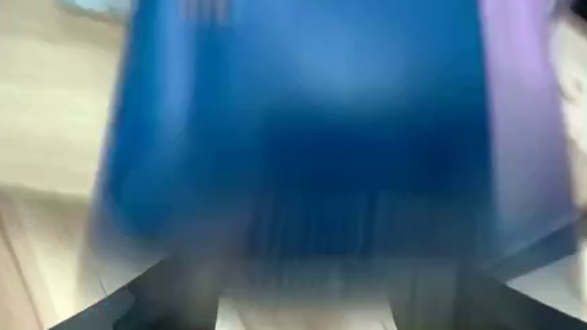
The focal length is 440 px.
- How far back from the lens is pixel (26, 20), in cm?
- Pixel (26, 20) is at a depth of 19.5 cm.
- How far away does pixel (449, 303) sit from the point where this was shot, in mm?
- In camera coordinates, pixel (449, 303) has a depth of 78 mm.
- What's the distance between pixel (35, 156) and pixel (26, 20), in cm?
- The direct distance between pixel (35, 156) and pixel (26, 20) works out to 7.7 cm.
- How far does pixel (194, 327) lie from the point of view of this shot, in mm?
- The distance between the lens and pixel (194, 327) is 79 mm.
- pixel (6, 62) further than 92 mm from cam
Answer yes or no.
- Yes
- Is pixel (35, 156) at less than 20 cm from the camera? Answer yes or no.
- Yes
